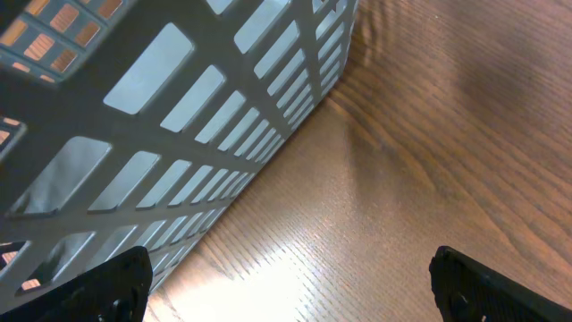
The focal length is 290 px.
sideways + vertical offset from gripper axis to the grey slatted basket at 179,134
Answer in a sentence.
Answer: Aligning the claw with the grey slatted basket at 179,134 in the end effector's frame takes 3.7 centimeters left and 3.6 centimeters up.
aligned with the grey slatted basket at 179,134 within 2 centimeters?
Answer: No.
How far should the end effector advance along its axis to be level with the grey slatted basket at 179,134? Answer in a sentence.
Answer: Moving straight along its axis, the tool tip reaches the level of the grey slatted basket at 179,134 after 2.4 centimeters.
